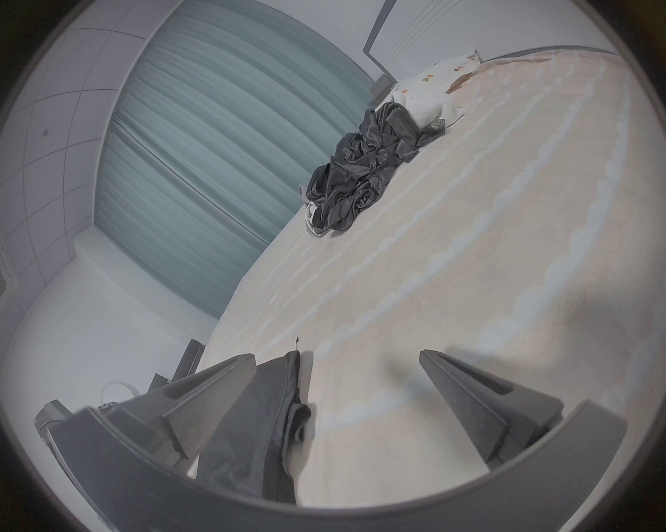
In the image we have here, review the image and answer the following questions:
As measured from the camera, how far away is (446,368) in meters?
0.07

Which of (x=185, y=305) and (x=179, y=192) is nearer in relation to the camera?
(x=179, y=192)

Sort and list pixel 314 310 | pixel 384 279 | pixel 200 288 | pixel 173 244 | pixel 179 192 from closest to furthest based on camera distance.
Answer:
pixel 384 279 → pixel 314 310 → pixel 179 192 → pixel 173 244 → pixel 200 288

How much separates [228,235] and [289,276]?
160.0 cm

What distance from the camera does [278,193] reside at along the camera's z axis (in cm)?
148.7

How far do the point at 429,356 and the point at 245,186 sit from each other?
5.737ft

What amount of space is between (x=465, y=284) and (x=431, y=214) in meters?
0.10

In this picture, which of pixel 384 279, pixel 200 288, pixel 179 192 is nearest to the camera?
pixel 384 279

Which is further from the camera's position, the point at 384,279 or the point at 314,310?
the point at 314,310

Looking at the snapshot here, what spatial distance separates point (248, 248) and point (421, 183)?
1842 millimetres

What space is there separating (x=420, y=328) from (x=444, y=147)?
0.30 m

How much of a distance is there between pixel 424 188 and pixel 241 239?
1.84 metres

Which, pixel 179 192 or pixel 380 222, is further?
pixel 179 192

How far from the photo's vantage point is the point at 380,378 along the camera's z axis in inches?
4.78

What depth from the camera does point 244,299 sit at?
81.1cm

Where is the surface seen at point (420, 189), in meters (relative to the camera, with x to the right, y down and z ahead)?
(0.125, -0.110, 0.228)

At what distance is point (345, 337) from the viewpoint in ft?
0.58

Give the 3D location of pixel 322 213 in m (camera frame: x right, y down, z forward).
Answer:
(-0.019, -0.105, 0.343)

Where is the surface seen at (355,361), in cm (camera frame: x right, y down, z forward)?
(2.1, 8.5, 14.9)

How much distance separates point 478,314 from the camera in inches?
3.70

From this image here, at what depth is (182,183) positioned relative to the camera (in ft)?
4.33

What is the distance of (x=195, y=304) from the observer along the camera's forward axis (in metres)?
2.22

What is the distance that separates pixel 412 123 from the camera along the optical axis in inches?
11.17
